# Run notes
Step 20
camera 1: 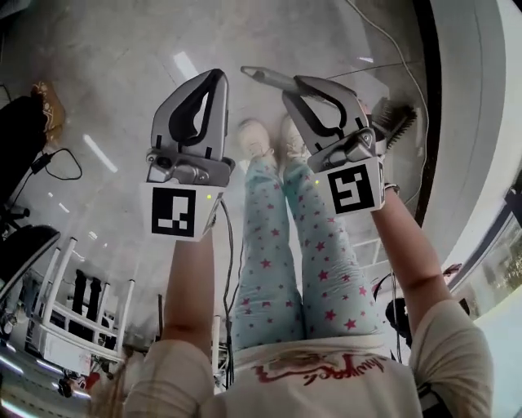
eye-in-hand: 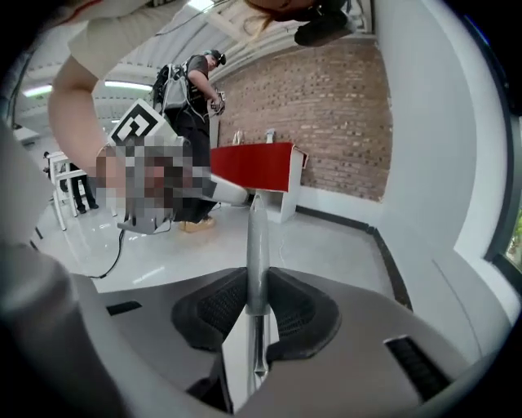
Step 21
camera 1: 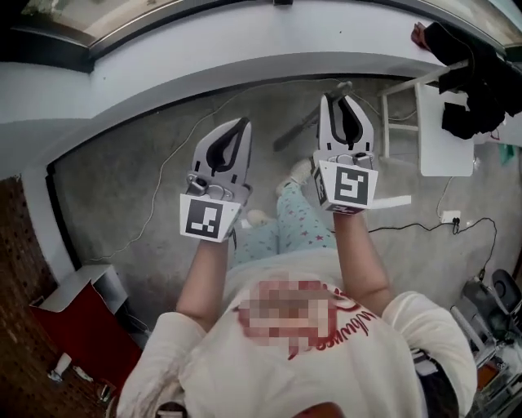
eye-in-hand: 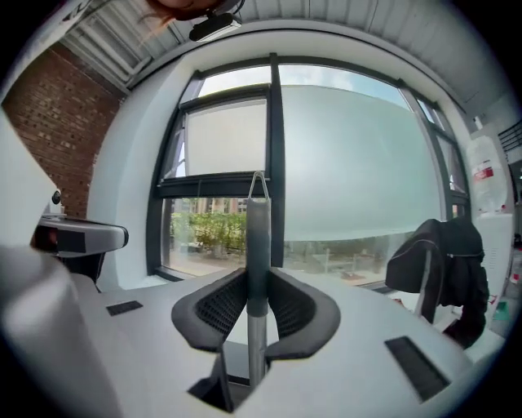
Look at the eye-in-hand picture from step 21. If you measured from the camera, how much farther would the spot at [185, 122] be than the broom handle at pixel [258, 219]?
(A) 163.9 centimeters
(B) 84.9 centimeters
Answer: B
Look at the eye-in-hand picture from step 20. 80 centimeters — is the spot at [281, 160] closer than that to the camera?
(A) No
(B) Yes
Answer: A
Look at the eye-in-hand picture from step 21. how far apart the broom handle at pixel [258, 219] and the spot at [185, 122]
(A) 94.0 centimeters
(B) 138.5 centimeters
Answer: B
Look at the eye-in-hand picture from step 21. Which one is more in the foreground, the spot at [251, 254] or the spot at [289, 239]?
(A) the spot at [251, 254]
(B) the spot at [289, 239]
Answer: A
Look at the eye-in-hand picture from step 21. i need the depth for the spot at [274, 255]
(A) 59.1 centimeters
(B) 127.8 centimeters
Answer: A
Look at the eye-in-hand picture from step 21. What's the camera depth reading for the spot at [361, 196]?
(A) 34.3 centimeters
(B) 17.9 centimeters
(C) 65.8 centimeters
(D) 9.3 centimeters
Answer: C
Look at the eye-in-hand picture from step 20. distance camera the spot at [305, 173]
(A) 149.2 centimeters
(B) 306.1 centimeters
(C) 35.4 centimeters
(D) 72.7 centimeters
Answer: A
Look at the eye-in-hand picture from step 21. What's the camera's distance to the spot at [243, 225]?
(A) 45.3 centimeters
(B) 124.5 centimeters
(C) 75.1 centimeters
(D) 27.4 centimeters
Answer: C
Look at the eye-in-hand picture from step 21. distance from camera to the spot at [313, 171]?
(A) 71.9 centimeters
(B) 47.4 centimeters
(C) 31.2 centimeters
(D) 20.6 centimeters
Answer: A
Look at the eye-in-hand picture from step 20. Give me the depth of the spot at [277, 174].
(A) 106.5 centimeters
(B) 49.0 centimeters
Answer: A
